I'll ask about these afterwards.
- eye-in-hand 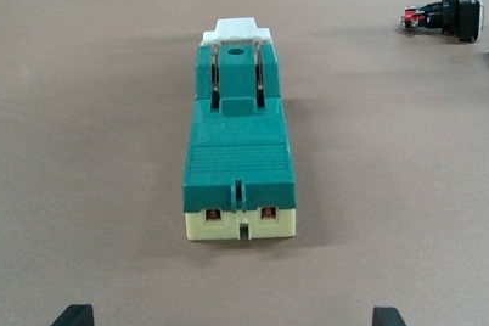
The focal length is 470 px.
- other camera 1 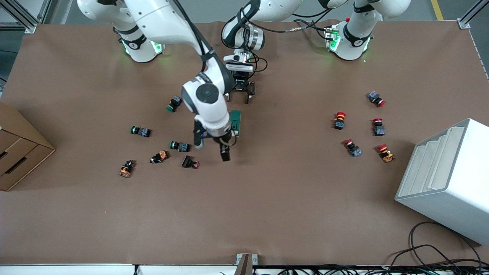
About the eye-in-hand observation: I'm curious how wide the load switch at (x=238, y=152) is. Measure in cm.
4.2 centimeters
